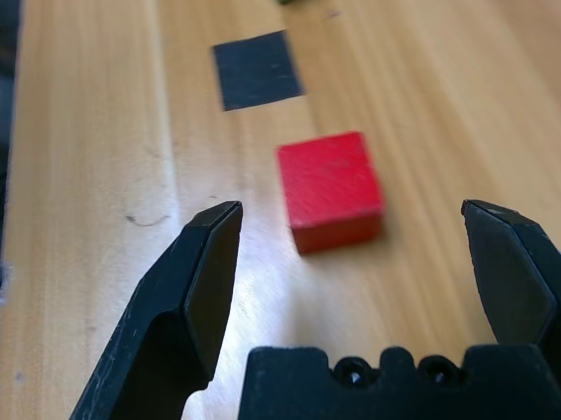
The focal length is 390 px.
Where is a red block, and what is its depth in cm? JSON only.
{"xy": [329, 189], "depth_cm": 16.0}
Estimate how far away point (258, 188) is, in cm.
20.4
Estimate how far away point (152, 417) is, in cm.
7.3
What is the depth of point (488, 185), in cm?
20.1
